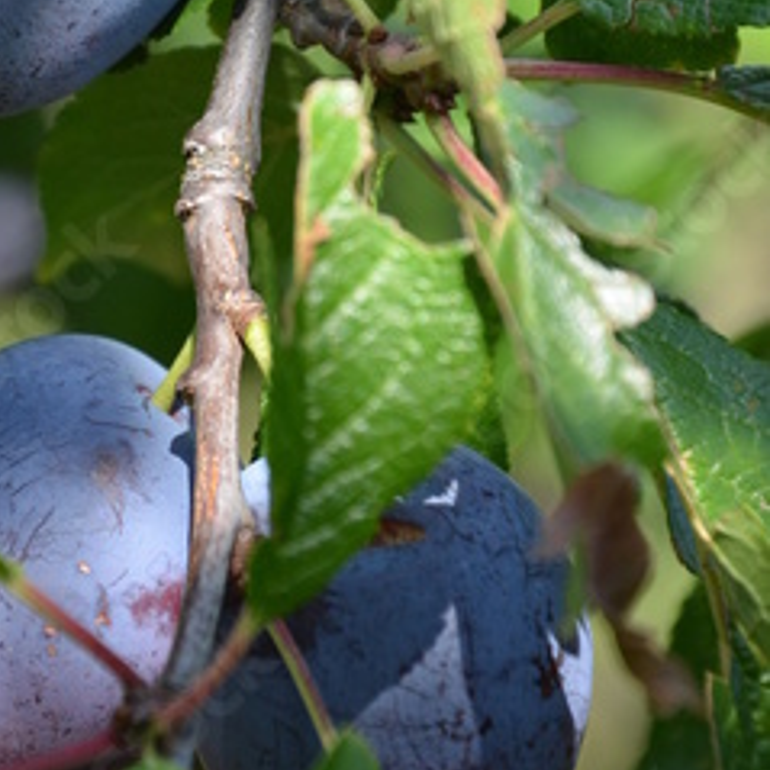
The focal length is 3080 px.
How far does the camera sit from the thin twig near (220, 288)? Answer in centimetres. Format: JSON
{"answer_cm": 26.6}
Give me the range from the camera to the green leaf near (359, 365). Answer in centimetres. Format: JSON
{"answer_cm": 23.5}
Seen from the camera, which is farther off, the point at (513, 594) or the point at (124, 136)? Format: JSON
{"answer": "point at (124, 136)"}
Could you estimate how far the plum stem near (304, 681) is from the camera? Answer in centimetres. Format: JSON
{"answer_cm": 25.4}
